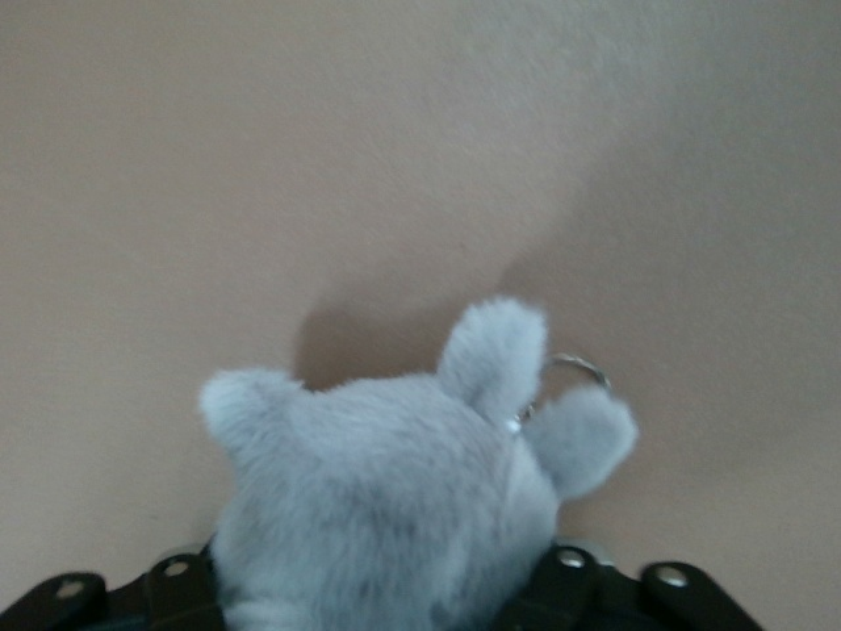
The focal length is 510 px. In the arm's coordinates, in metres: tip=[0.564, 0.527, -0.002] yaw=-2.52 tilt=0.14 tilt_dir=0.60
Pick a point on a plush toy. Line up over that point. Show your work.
Plush toy: pixel (396, 488)
Where the gripper would land: (390, 502)
Error right in the picture ~ 0.011 m
Error up in the picture ~ 0.025 m
Picture right, in the arm's axes = (cos(yaw), sin(yaw)) = (cos(-2.52), sin(-2.52)) = (-0.813, -0.582)
Picture up, in the arm's axes = (-sin(yaw), cos(yaw)) = (0.582, -0.813)
Move = error right * picture right + error up * picture up = 0.011 * (-0.813, -0.582) + 0.025 * (0.582, -0.813) = (0.006, -0.027) m
New position = tip + move = (0.564, 0.527) + (0.006, -0.027) = (0.570, 0.500) m
Length of the move = sqrt(0.006**2 + (-0.027)**2) = 0.028 m
Lined up to begin with (within 0.02 m)? 0.028 >= 0.02, so no
